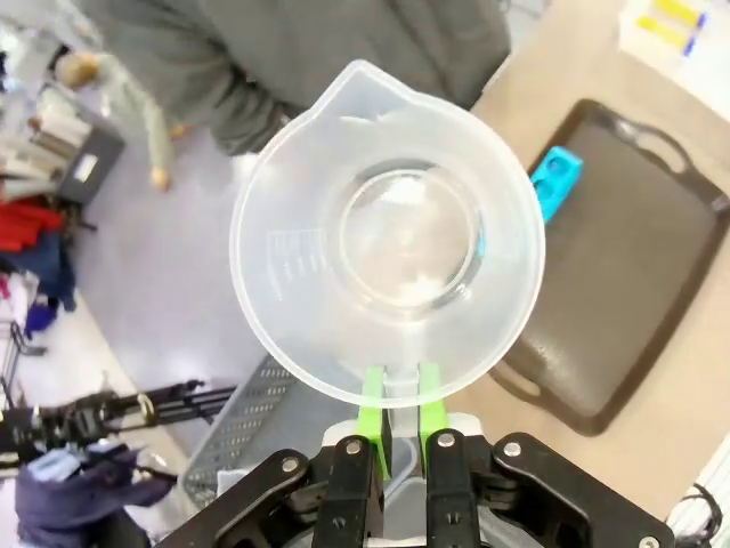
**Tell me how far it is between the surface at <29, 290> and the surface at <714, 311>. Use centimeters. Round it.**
Just about 319 cm.

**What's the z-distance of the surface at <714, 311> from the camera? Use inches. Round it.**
About 17 in from the camera.

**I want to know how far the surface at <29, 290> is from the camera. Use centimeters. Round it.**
Roughly 209 cm from the viewpoint.

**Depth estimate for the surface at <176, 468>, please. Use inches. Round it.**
It's roughly 68 in from the lens.

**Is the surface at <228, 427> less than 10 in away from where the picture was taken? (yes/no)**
No

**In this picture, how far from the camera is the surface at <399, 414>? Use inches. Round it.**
Somewhere near 5 in.

